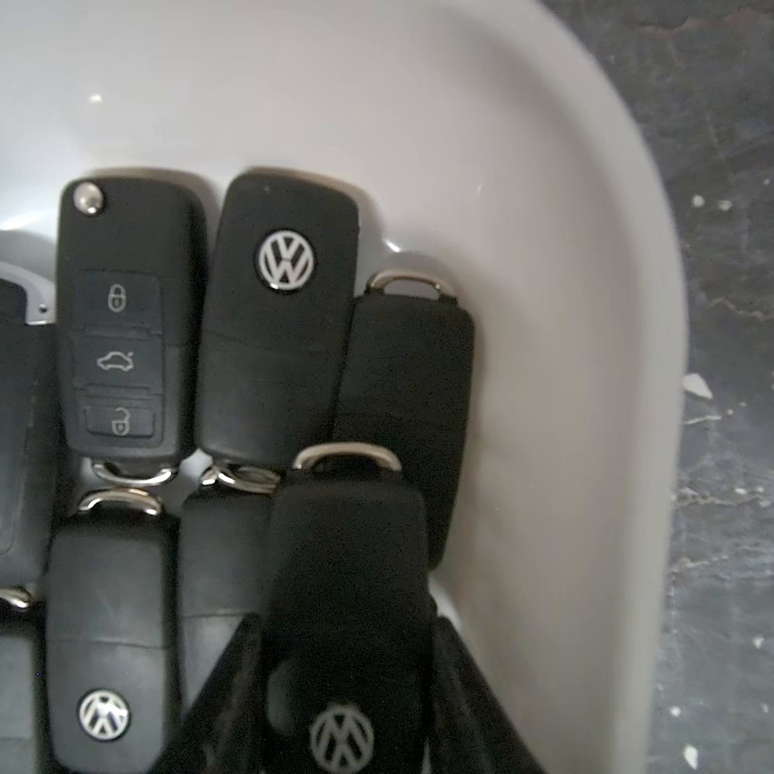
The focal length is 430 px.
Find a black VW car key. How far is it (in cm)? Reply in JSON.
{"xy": [275, 324], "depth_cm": 9.7}
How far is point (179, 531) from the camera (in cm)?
10.7
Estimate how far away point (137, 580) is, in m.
0.107
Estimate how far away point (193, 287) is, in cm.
10.1
